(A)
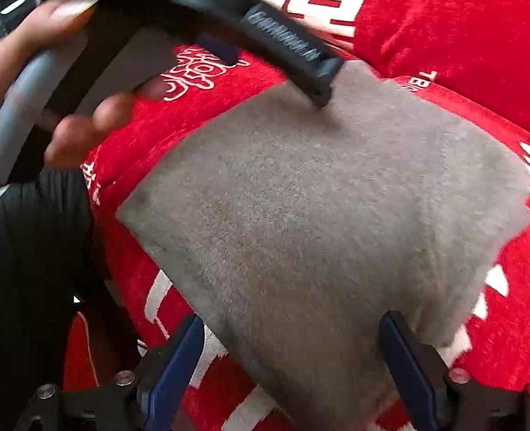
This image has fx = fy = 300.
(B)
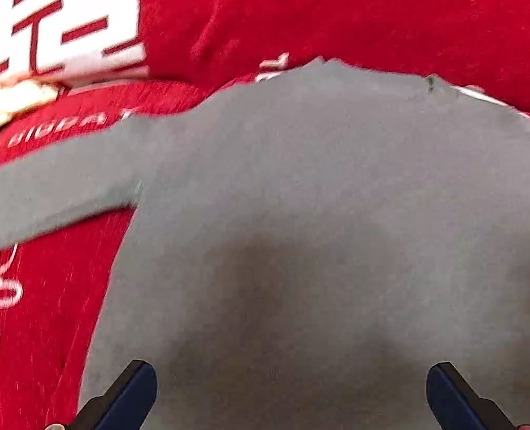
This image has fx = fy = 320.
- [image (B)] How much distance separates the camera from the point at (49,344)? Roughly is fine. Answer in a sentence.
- That's 17cm.
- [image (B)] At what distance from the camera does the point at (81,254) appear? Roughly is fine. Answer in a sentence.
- That's 22cm.
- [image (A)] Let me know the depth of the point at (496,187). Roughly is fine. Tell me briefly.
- Around 14cm.
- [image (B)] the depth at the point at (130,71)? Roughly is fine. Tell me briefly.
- Approximately 37cm.
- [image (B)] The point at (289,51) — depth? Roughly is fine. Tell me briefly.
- About 34cm from the camera.
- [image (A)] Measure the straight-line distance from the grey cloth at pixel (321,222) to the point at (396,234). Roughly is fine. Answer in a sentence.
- I get 4cm.
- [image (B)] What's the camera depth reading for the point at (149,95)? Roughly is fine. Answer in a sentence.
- I'd say 37cm.
